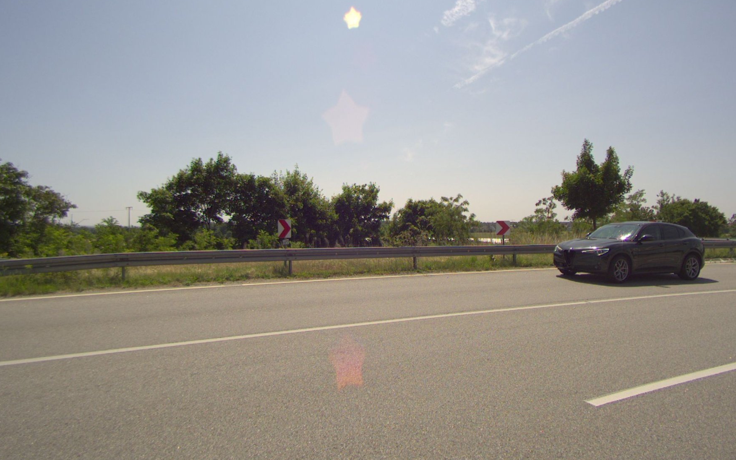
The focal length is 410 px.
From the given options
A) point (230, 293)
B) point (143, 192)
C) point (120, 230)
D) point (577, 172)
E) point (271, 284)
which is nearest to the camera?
point (230, 293)

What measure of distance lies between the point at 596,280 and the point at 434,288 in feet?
16.1

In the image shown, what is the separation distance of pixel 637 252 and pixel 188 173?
24.5 metres

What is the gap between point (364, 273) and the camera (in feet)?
37.4

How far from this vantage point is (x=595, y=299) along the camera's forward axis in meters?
8.44

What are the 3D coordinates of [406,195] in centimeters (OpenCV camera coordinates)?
(350, -306, 3813)

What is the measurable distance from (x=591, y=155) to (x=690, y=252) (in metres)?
17.9

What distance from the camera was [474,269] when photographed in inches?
502

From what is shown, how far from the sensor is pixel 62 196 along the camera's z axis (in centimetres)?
2042

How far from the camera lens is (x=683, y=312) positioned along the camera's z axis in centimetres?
737

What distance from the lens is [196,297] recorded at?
7.74 meters

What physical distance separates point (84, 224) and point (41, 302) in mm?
16694

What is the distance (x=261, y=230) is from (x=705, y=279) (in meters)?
21.2

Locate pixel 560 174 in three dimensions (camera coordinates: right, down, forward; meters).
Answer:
(13.25, -3.66, 28.56)

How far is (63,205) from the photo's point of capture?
22.7m

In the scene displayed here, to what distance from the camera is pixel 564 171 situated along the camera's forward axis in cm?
2837

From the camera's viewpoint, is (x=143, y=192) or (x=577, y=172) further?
(x=577, y=172)

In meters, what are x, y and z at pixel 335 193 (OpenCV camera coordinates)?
(-2.67, -2.81, 33.33)

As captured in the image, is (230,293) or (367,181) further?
(367,181)

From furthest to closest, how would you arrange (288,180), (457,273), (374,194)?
(374,194), (288,180), (457,273)

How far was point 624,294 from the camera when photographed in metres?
9.18

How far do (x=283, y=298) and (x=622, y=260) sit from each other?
9.28 meters

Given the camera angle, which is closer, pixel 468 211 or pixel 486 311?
pixel 486 311
